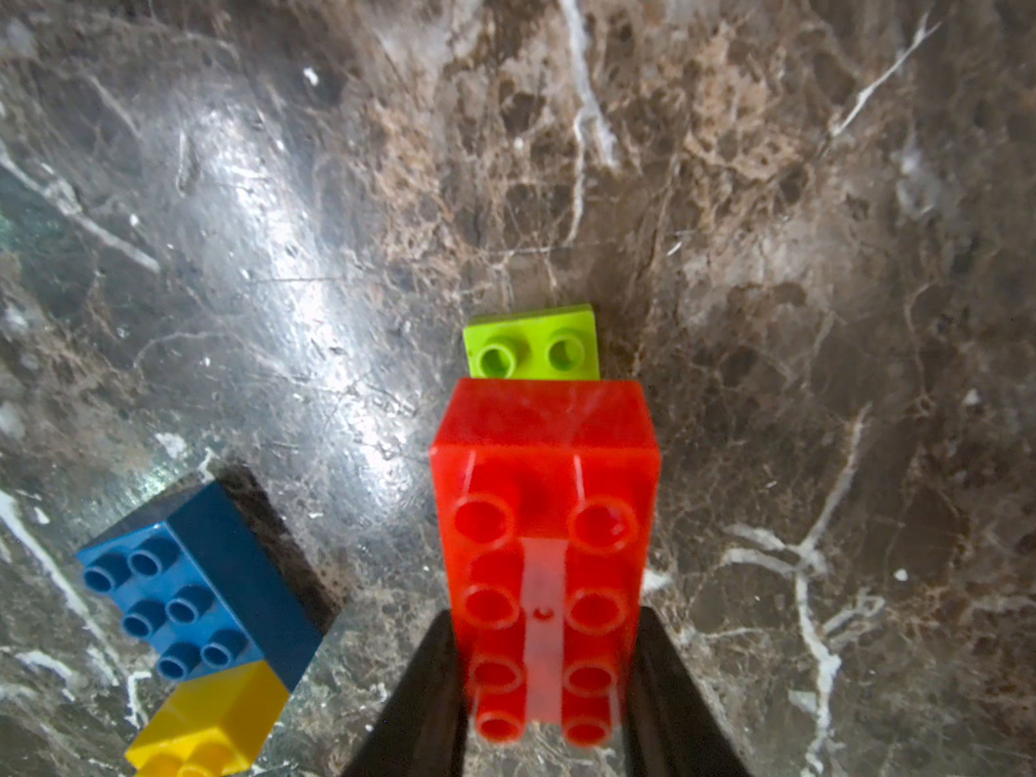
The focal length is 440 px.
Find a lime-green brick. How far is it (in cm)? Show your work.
Position in the image: (535, 345)
Edge pixels: (467, 353), (597, 341)
Apparent size = √((597 − 467)² + (353 − 341)²) = 131 px
Actual size ≈ 3.2 cm
Depth = focal length × actual size ÷ apparent size = 440 × 3.2 ÷ 131 = 10.7 cm
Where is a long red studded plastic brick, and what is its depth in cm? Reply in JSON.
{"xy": [545, 459], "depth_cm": 6.2}
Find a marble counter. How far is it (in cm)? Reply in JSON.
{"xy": [873, 261], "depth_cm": 10.7}
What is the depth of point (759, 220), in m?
0.105
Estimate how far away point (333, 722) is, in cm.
17.0
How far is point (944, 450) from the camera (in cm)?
12.2
